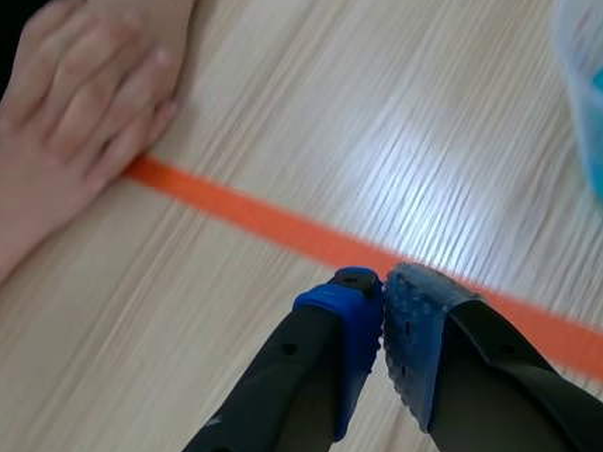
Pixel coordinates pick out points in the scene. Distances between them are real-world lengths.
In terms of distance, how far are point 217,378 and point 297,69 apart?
0.200 meters

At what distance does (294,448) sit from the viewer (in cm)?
7.6

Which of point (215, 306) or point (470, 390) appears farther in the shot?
point (215, 306)

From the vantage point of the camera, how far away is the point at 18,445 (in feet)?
1.052

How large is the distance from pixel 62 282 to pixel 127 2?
0.190m

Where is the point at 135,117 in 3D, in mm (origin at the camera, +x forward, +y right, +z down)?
(366, -105, -69)

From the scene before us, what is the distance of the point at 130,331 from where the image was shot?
323mm

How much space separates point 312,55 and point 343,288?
0.931ft

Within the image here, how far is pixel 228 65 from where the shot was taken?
39.6 cm

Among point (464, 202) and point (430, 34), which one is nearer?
point (464, 202)

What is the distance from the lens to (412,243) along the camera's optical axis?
0.877 ft

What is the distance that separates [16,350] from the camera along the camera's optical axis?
359 mm

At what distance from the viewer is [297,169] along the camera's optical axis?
324 mm

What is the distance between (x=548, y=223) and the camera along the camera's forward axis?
241mm

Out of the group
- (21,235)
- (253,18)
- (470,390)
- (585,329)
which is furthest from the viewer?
(253,18)

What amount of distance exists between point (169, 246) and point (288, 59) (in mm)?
144

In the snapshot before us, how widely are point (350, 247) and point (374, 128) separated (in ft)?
0.242

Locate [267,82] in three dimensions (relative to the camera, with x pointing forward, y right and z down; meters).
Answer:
(0.370, -0.021, -0.093)

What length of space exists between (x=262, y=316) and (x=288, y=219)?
0.057 meters

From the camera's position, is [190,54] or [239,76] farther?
[190,54]

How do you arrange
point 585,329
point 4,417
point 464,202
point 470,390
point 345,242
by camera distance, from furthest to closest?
point 4,417 > point 345,242 > point 464,202 > point 585,329 > point 470,390

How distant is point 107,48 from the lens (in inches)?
13.75

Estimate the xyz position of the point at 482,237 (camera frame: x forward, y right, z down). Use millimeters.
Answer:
(252, 84, 6)
